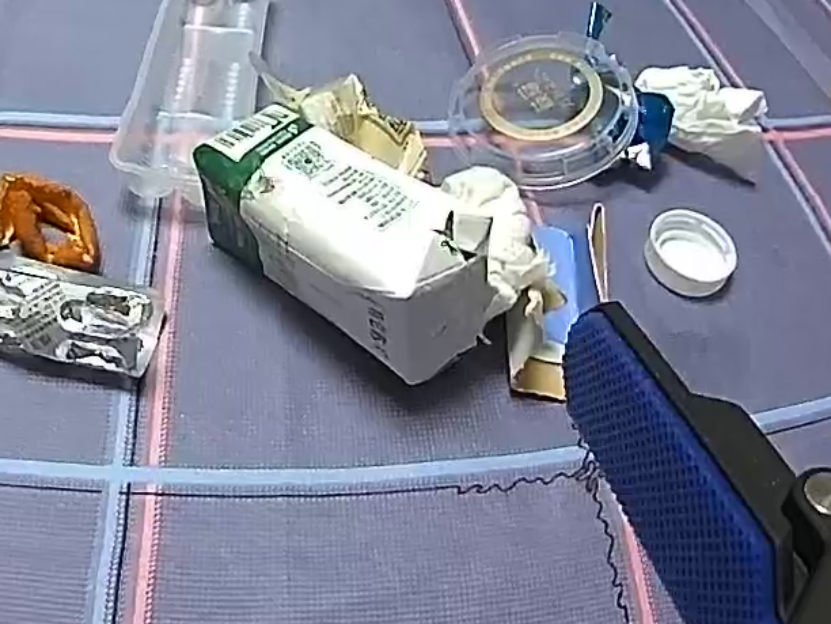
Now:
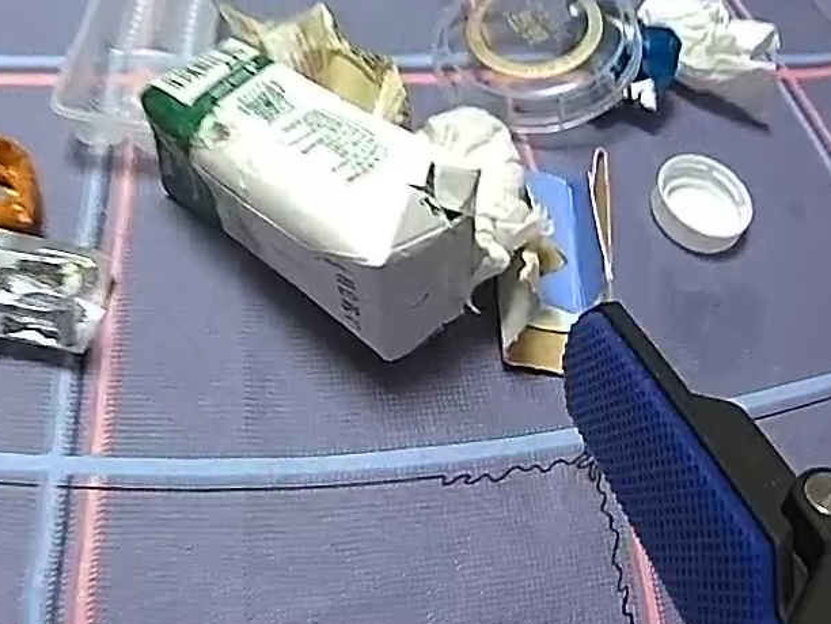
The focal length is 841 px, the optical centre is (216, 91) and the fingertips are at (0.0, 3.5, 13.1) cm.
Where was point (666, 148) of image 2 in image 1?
[659, 204]
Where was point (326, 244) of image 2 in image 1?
[360, 280]
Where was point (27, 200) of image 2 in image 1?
[88, 243]
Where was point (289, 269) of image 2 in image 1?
[325, 306]
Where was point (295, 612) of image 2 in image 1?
[329, 602]
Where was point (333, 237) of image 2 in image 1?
[366, 274]
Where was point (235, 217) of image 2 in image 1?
[277, 261]
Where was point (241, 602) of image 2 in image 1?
[281, 594]
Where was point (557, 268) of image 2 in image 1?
[558, 306]
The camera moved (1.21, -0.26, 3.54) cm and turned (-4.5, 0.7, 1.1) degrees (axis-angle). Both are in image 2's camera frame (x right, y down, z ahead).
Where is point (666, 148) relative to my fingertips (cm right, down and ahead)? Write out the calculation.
Same point in image 1: (659, 204)
Lens distortion: too large to triangulate
Depth by eye ≈ 30.5 cm
Right of the camera ≈ 18.2 cm
Down from the camera ≈ 2.3 cm
From the fingertips = (right, down, depth) - fingertips = (18.2, 2.3, 30.5) - (0.0, 3.5, 13.1) = (18.2, -1.2, 17.4) cm
If I closed now, would that point be between the fingertips? no
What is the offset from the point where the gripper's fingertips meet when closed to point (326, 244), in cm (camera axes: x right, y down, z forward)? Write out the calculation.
Same point in image 1: (360, 280)
Lens distortion: too large to triangulate
Depth by eye ≈ 20.8 cm
Right of the camera = (x - centre x) × depth / focal length = (326 - 216) × 20.8 / 841 = 2.7 cm
Down from the camera = (y - centre y) × depth / focal length = (244 - 91) × 20.8 / 841 = 3.8 cm
From the fingertips = (right, down, depth) - fingertips = (2.7, 3.8, 20.8) - (0.0, 3.5, 13.1) = (2.7, 0.3, 7.7) cm
If I closed now, would that point be between the fingertips? no
